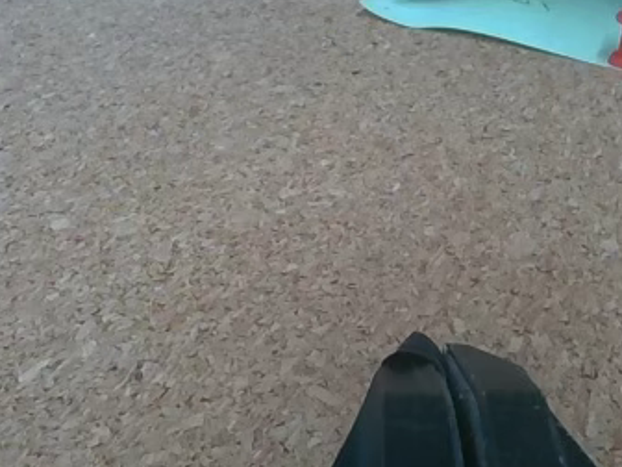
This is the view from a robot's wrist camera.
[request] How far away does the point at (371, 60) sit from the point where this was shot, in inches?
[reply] The depth is 7.1 inches.
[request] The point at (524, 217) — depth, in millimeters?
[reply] I'd say 133 millimeters.
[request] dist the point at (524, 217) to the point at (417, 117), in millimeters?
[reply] The distance is about 39 millimeters.
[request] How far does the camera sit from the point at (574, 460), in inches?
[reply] I'd estimate 2.8 inches.
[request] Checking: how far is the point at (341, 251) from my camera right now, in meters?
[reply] About 0.130 meters from the camera.
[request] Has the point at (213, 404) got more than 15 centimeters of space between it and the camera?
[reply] No.
